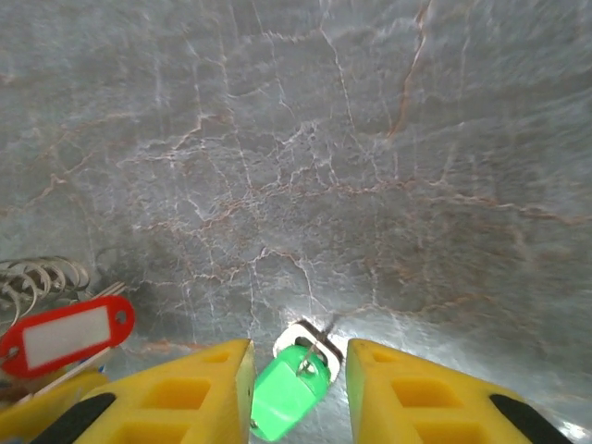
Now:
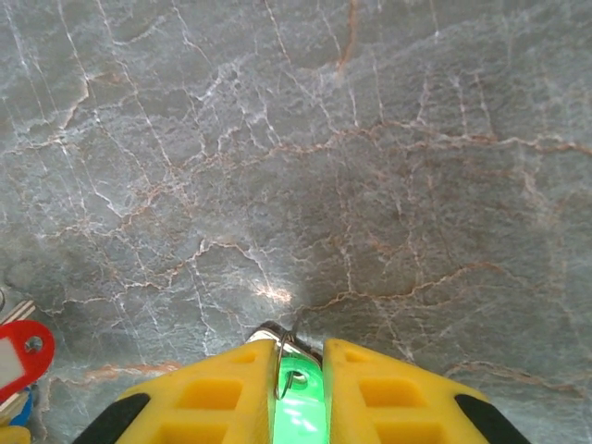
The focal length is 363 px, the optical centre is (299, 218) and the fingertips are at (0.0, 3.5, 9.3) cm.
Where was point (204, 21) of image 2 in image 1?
[297, 91]
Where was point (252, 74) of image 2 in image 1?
[325, 131]
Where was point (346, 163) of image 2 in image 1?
[384, 204]
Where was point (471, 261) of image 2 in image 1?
[470, 292]
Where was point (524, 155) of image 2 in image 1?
[516, 217]
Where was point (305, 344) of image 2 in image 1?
[331, 342]
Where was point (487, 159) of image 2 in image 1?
[490, 216]
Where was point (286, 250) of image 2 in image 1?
[328, 264]
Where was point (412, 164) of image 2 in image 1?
[433, 212]
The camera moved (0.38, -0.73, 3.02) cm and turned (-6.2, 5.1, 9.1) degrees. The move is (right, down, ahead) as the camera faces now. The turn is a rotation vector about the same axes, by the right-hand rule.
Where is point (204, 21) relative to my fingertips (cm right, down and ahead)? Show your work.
In image 1: (297, 91)
Lens distortion: small
Corrected for the turn = (297, 91) rotated by (6.2, -5.1, -9.1) degrees = (239, 49)
Shift in x = 239 - 204 = 35 px
Pixels from centre = 239 - 299 = -60 px
Depth = (focal length * move right - pixels from centre * move ahead) / shift = (363 * 0.38 - (-60) * 3.02) / 35 = (137.94 - (-181.2)) / 35 = 319.14 / 35 = 9.1 cm
Right of the camera = (x - centre x) * depth / focal length = (204 - 299) * 9.1 / 363 = -2.4 cm
Down from the camera = (y - centre y) * depth / focal length = (21 - 218) * 9.1 / 363 = -4.9 cm
Offset = (right, down, depth) - fingertips = (-2.4, -4.9, 9.1) - (0.0, 3.5, 9.3) = (-2.4, -8.4, -0.2) cm
If I closed now, would that point be between the fingertips? no
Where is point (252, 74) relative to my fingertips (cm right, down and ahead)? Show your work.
In image 1: (325, 131)
Lens distortion: small
Corrected for the turn = (325, 131) rotated by (6.2, -5.1, -9.1) degrees = (275, 88)
Shift in x = 275 - 252 = 23 px
Pixels from centre = 275 - 299 = -24 px
Depth = (focal length * move right - pixels from centre * move ahead) / shift = (363 * 0.38 - (-24) * 3.02) / 23 = (137.94 - (-72.48)) / 23 = 210.42 / 23 = 9.1 cm
Right of the camera = (x - centre x) * depth / focal length = (252 - 299) * 9.1 / 363 = -1.2 cm
Down from the camera = (y - centre y) * depth / focal length = (74 - 218) * 9.1 / 363 = -3.6 cm
Offset = (right, down, depth) - fingertips = (-1.2, -3.6, 9.1) - (0.0, 3.5, 9.3) = (-1.2, -7.1, -0.2) cm
If I closed now, would that point be between the fingertips? no
